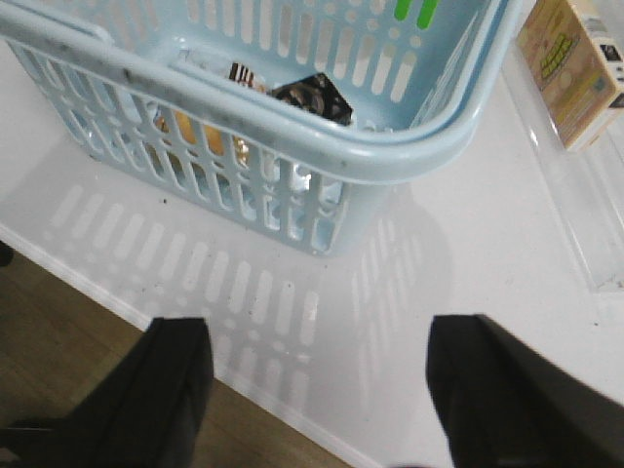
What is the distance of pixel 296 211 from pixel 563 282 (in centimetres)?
23.1

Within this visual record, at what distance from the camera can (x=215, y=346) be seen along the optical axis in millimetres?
346

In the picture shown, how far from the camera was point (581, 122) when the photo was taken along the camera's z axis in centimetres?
43.0

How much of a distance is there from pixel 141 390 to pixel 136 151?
1.039 ft

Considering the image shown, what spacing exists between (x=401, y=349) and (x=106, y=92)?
26.7 cm

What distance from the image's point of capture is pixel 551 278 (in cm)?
39.6

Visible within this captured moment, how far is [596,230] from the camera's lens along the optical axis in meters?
0.423

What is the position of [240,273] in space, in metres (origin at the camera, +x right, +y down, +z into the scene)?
(-0.053, 0.040, 0.374)

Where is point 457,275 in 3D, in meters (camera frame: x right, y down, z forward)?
(0.120, 0.043, 0.390)

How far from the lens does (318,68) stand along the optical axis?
1.473 ft

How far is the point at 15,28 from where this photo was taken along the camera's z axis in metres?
0.238

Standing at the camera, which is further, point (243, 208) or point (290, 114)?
point (243, 208)

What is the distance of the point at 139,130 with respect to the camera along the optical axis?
323mm

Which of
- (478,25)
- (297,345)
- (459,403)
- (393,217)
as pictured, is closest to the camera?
(459,403)

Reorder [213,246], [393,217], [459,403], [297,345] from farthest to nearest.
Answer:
1. [393,217]
2. [213,246]
3. [297,345]
4. [459,403]

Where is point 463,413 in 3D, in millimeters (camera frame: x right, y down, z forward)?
(29, 36, 90)

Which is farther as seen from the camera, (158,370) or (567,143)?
(567,143)

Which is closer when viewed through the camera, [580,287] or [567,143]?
[580,287]

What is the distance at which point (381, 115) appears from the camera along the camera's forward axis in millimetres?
452

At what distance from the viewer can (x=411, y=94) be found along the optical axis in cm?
41.8

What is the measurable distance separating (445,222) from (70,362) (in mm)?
965

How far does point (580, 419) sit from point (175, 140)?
27.7 centimetres

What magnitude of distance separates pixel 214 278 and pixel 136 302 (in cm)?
5.8
